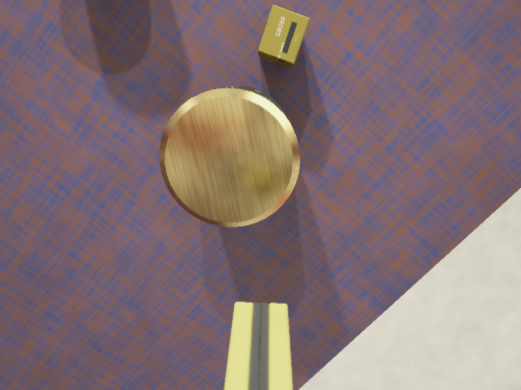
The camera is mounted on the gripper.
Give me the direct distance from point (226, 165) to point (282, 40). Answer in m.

0.09

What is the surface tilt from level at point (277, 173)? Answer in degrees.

0

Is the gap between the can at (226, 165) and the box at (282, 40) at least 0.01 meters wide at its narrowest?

yes

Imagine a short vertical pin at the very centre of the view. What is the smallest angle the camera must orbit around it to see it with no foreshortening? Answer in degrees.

74

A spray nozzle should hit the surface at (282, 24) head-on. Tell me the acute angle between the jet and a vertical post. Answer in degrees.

0

